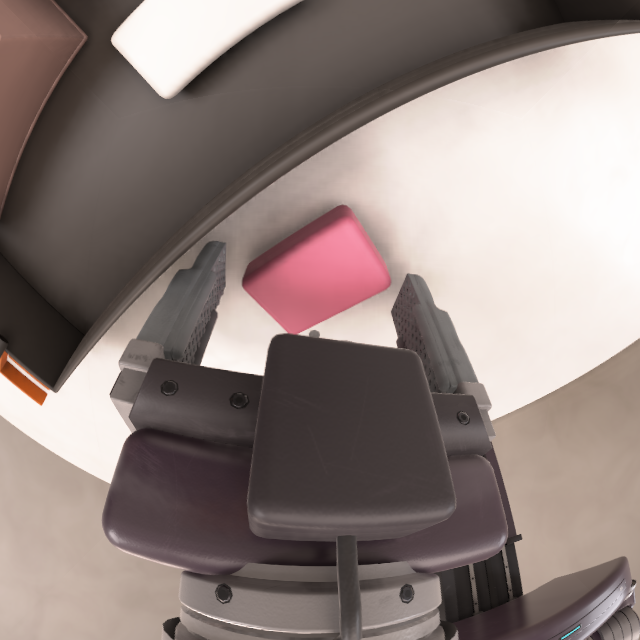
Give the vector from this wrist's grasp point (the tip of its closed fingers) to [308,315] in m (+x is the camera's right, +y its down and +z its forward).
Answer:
(-0.003, 0.020, 0.006)

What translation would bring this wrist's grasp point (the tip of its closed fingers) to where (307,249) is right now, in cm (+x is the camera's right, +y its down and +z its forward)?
(-0.3, -1.1, -2.0)

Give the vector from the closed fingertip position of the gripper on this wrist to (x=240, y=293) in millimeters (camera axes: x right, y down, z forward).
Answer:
(-47, 6, 25)

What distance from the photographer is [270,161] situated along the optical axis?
8.2 cm

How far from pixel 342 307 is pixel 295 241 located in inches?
1.72

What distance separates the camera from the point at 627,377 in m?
1.276

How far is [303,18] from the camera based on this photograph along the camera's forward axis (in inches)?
3.11

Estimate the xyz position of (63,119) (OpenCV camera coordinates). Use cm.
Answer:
(-14.0, -10.9, 9.2)

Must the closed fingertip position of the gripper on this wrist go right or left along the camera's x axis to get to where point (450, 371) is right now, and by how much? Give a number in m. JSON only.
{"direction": "right", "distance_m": 0.052}

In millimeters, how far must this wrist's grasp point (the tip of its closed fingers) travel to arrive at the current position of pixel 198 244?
70

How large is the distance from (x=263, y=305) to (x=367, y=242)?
64mm

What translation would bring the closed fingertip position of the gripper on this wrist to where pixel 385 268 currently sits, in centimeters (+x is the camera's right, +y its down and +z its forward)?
(3.7, -0.4, -0.7)

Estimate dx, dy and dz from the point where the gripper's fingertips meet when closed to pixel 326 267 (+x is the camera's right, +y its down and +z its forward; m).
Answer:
(0.006, -0.003, -0.014)

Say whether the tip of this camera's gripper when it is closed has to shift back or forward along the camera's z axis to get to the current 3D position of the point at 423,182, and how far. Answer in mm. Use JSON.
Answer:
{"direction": "back", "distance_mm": 21}

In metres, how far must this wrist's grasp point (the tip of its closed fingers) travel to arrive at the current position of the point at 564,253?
0.177

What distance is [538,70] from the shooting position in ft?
0.277

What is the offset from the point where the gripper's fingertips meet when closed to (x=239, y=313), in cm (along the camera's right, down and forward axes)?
(-5.1, 1.8, 3.6)

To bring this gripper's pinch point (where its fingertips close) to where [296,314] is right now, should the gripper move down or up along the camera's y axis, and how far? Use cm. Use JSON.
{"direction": "down", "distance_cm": 1.9}

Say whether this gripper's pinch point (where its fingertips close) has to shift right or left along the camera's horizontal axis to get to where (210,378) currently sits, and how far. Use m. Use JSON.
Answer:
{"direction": "left", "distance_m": 0.024}

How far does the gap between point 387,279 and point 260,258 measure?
0.222ft
